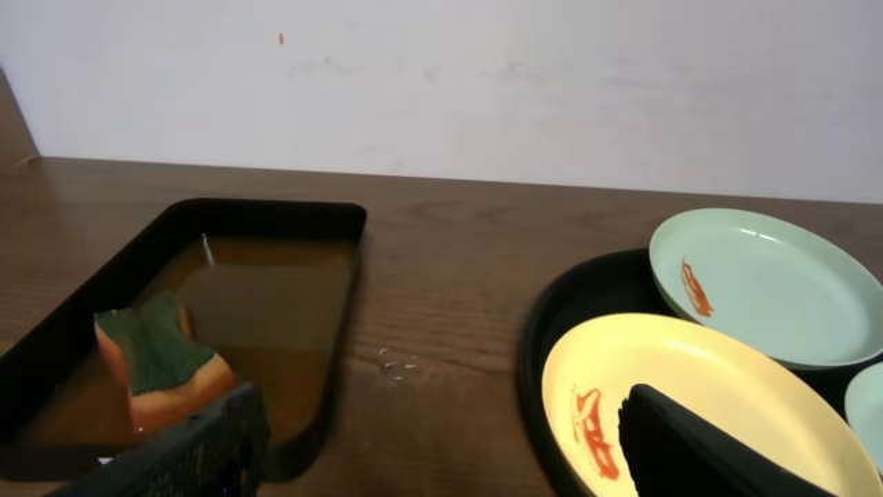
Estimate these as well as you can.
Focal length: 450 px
**Would the gripper still be short of the tray at 213,225 after advancing 59 cm in the direction it points? Format: JSON**
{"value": false}

**Along the gripper's forward direction, how far do the fingertips have left to the yellow plate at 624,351, in cm? Format: JSON**
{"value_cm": 19.7}

**Which direction, left or right, aligns the end effector with the tray at 213,225? Format: JSON**
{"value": "left"}

**What's the left-right separation from the fingertips to the yellow plate, in cm? Format: JSON Count left as positive.**
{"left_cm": -13.4}

